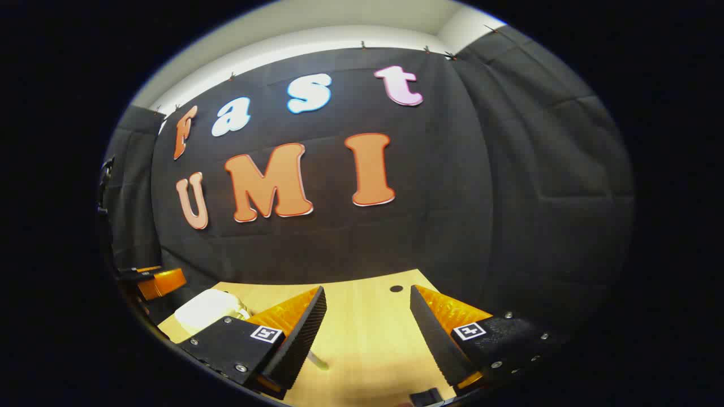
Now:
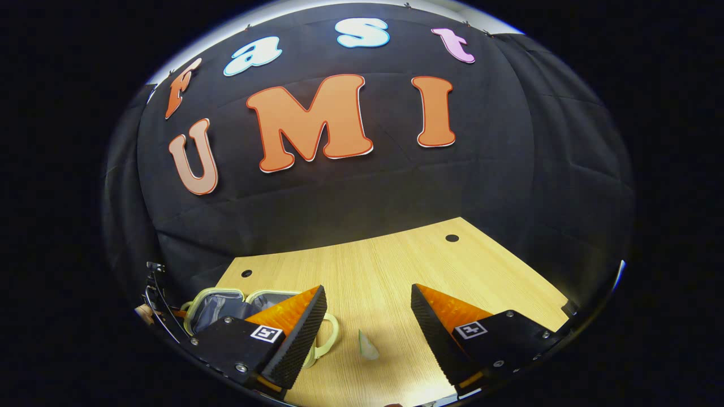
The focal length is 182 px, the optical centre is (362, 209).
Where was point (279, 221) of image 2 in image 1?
[249, 260]
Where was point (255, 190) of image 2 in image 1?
[232, 233]
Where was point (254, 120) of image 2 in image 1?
[230, 180]
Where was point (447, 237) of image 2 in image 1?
[391, 288]
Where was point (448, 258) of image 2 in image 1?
[378, 308]
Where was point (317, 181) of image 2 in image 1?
[274, 232]
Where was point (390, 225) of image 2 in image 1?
[338, 274]
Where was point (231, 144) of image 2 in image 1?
[217, 196]
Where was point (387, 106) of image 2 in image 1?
[323, 170]
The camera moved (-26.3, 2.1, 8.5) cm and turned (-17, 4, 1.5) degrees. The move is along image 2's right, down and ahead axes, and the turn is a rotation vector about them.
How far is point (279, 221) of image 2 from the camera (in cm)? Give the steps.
Match in image 1: (249, 260)
Lens distortion: too large to triangulate
Depth by eye: about 62.3 cm
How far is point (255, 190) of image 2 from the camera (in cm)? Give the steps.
Match in image 1: (232, 233)
Lens distortion: too large to triangulate
Depth by eye: about 54.2 cm
